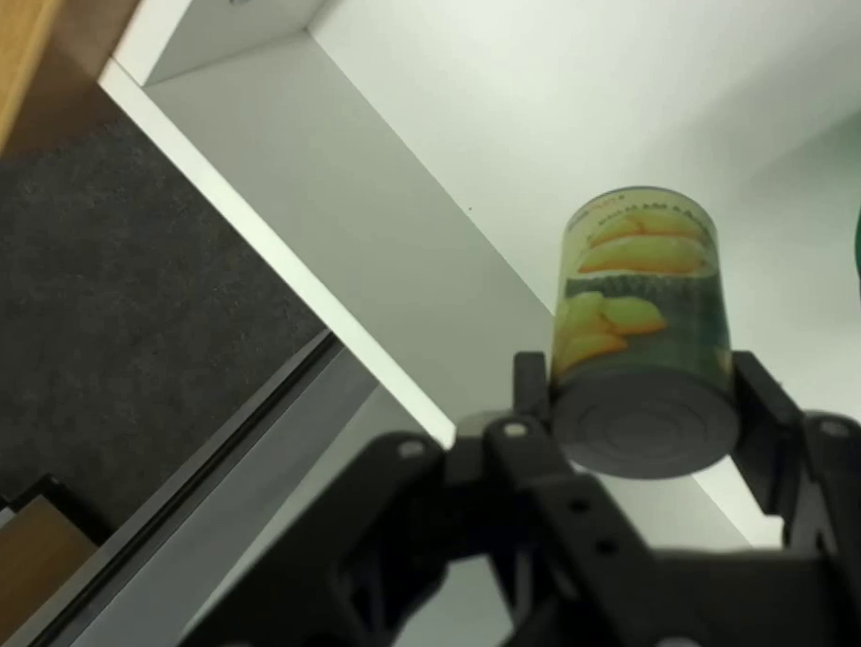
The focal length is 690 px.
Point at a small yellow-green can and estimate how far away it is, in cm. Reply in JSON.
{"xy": [642, 356], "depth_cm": 14.5}
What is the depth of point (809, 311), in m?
0.281
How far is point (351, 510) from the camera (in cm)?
10.3
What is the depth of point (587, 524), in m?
0.093
